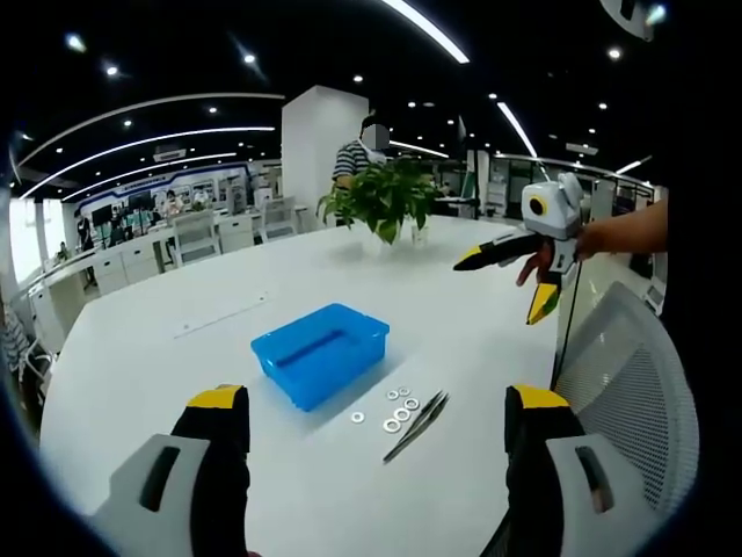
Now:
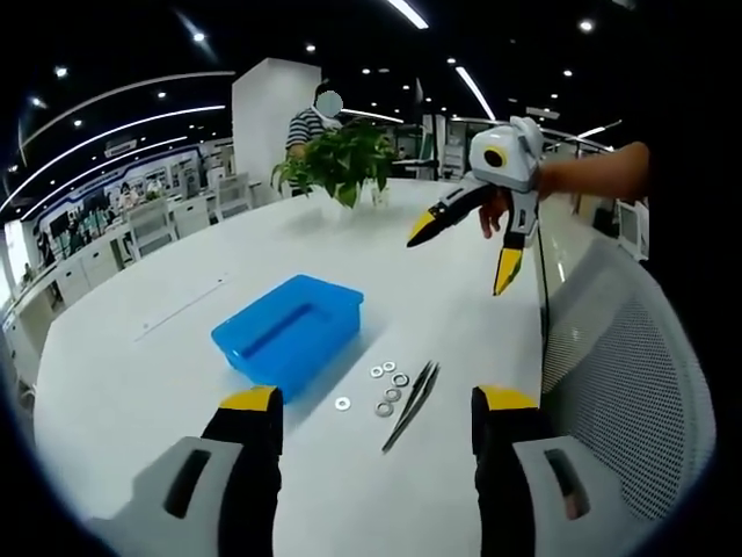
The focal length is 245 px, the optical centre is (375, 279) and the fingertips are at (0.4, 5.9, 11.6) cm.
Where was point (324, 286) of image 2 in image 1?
[356, 315]
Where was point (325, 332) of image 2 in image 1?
[352, 355]
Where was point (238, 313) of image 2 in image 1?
[277, 329]
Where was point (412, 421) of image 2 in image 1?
[415, 440]
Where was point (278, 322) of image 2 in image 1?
[312, 341]
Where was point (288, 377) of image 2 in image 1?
[312, 389]
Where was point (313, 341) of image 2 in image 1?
[340, 361]
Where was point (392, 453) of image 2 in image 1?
[394, 464]
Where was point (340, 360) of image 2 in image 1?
[361, 380]
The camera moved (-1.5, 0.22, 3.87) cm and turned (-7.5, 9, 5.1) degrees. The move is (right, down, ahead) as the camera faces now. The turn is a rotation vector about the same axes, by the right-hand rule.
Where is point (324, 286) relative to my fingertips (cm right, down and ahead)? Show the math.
Same point in image 1: (356, 315)
Lens distortion: small
Without the rotation = (356, 315) rotated by (7.5, -9, -5.1) degrees = (319, 286)
Parallax in x = 319 − 324 = -5 px, too small to triangulate
Depth by eye ≈ 33.9 cm
Right of the camera ≈ -7.3 cm
Down from the camera ≈ 0.9 cm
Offset = (right, down, depth) − fingertips = (-7.3, 0.9, 33.9) − (0.4, 5.9, 11.6) = (-7.7, -5.0, 22.3) cm
Would closing now pinch that exact spot? no
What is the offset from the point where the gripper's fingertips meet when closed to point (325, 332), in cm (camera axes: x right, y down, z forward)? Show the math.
Same point in image 1: (352, 355)
Lens distortion: small
Without the rotation = (352, 355) rotated by (7.5, -9, -5.1) degrees = (319, 326)
Parallax in x = 319 − 325 = -6 px, too small to triangulate
Depth by eye ≈ 25.5 cm
Right of the camera ≈ -5.4 cm
Down from the camera ≈ 5.7 cm
Offset = (right, down, depth) − fingertips = (-5.4, 5.7, 25.5) − (0.4, 5.9, 11.6) = (-5.8, -0.2, 13.9) cm
Would closing now pinch that exact spot? no
